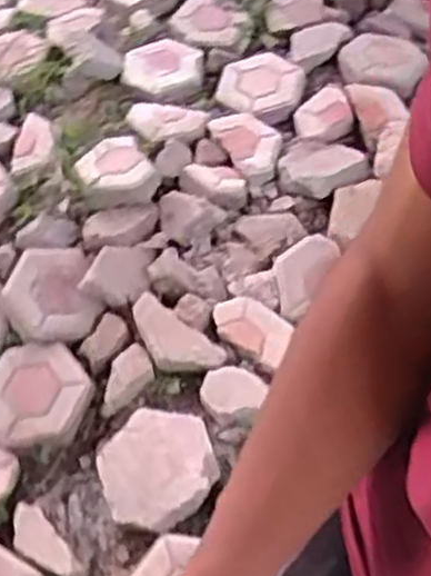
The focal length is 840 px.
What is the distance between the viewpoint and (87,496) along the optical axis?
5.120 ft

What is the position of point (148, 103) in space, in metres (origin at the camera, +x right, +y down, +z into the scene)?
(-0.165, -0.451, 2.030)

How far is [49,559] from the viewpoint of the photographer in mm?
1464

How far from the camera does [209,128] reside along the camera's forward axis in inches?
76.86

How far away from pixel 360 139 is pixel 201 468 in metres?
0.844

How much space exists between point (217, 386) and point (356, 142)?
68.4cm

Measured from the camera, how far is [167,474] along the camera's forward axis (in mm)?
1564

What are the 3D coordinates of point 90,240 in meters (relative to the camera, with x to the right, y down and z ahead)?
(-0.263, -0.100, 1.764)

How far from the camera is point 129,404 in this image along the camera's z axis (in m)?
1.624

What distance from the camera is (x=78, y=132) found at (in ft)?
6.439

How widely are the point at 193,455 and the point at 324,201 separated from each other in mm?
631

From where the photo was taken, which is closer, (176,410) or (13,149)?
(176,410)

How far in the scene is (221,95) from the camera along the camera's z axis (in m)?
2.052

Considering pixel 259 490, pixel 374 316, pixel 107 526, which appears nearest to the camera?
pixel 374 316

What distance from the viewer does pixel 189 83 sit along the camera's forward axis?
206.7 cm

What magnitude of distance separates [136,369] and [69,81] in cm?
83.4

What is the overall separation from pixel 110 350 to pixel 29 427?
0.668ft

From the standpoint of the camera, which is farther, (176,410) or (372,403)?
(176,410)

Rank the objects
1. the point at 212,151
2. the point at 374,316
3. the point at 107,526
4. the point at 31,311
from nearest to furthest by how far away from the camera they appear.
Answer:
the point at 374,316
the point at 107,526
the point at 31,311
the point at 212,151

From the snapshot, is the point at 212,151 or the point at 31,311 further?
the point at 212,151

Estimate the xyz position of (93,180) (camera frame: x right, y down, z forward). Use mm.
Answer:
(-270, -237, 1846)

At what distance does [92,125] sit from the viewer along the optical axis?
1986 mm

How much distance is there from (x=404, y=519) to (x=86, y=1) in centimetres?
207.8
